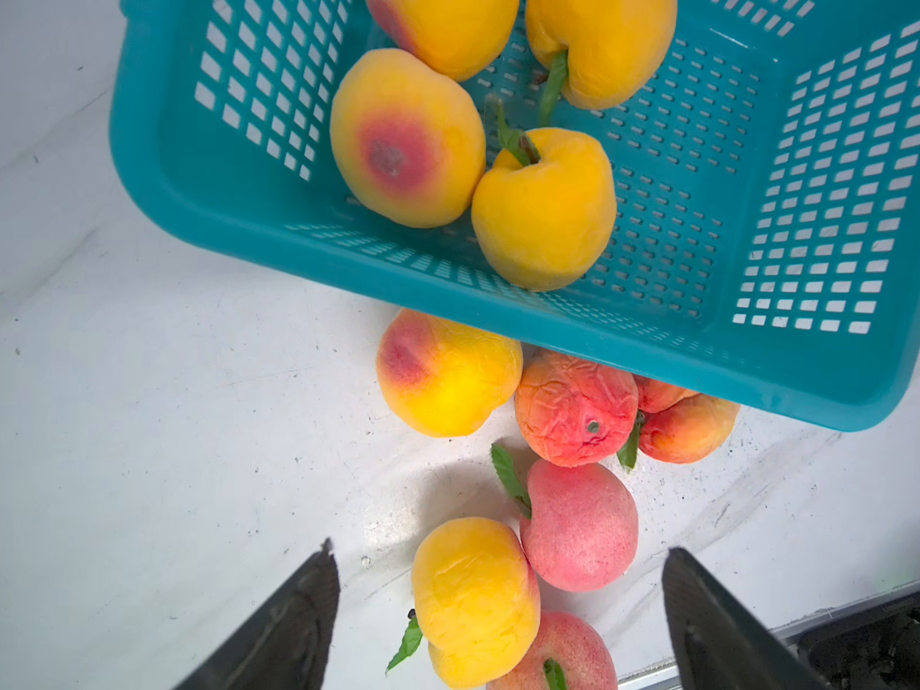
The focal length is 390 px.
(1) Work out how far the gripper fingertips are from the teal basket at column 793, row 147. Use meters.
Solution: about 0.308 m
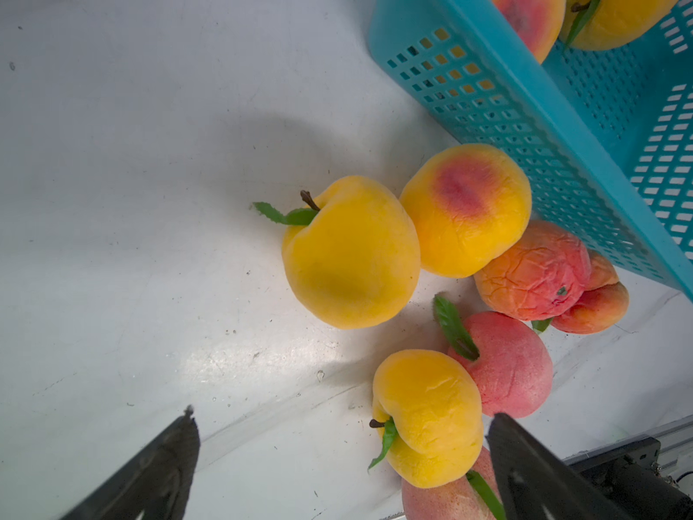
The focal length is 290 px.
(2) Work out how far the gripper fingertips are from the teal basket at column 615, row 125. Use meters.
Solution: about 0.372 m
